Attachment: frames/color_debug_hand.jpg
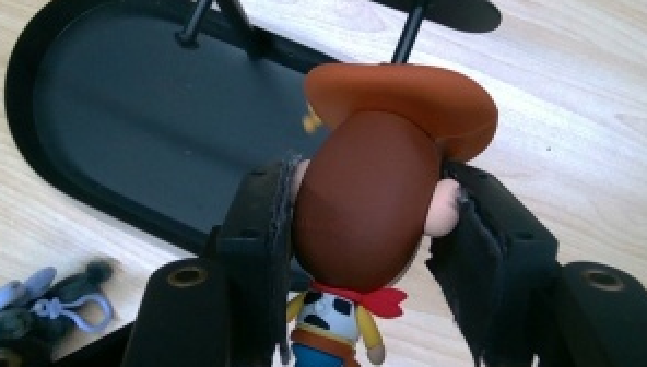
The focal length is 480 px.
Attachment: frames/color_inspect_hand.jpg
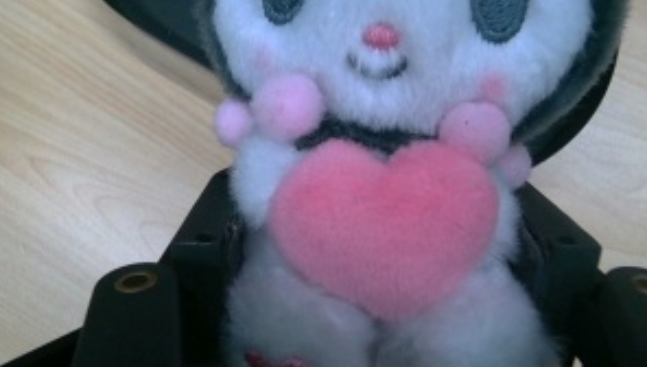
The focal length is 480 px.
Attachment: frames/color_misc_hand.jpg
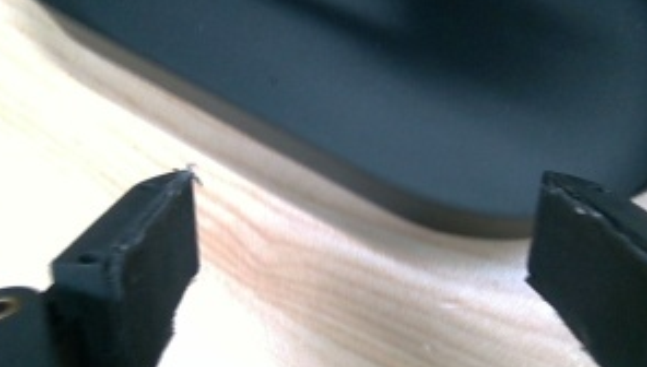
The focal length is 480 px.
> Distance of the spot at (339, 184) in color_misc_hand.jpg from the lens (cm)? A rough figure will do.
About 17 cm
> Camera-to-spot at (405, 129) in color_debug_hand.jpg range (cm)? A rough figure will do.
About 10 cm
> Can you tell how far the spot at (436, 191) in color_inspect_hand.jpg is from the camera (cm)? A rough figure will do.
About 6 cm
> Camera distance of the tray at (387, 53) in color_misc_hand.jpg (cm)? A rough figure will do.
About 19 cm
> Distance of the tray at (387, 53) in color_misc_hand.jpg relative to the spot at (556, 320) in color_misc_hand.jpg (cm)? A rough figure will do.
About 11 cm
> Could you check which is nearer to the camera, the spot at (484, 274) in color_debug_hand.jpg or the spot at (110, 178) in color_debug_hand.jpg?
The spot at (484, 274) in color_debug_hand.jpg
